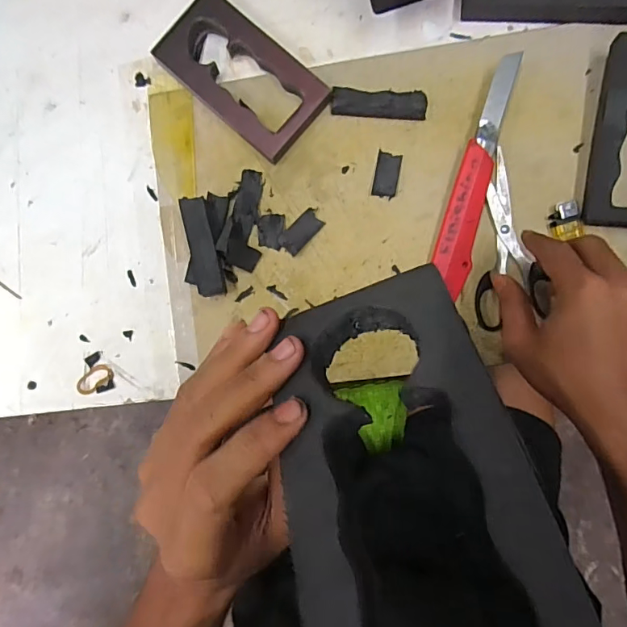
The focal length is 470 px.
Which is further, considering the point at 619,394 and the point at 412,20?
the point at 412,20

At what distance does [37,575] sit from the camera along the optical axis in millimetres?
1186

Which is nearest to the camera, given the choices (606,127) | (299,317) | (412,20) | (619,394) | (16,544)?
(299,317)

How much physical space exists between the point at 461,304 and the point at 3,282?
0.429 m

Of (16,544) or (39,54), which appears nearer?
(39,54)

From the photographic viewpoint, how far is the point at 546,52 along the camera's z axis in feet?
1.364

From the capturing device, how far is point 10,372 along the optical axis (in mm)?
448

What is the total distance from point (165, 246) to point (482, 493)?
36.8 centimetres

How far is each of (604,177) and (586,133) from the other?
46 millimetres

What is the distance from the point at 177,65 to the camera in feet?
1.378

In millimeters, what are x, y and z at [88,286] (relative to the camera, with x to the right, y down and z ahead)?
(-215, -26, 446)

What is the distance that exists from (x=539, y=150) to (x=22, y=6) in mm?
500

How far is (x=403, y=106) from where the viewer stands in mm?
416

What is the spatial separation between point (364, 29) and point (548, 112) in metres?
0.178

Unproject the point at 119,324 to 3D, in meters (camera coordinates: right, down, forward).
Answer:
(-0.183, 0.011, 0.440)

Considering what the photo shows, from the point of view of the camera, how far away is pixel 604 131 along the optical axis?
0.388 meters

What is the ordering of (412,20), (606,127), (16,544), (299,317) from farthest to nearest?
(16,544) > (412,20) > (606,127) > (299,317)

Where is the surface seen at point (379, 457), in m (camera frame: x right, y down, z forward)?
(0.023, 0.049, 0.160)

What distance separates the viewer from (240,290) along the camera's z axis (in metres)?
0.427

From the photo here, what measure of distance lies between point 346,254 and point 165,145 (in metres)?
0.196

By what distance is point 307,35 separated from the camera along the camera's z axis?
1.417 feet

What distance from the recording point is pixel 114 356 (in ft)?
1.441

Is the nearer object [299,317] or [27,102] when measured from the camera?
[299,317]
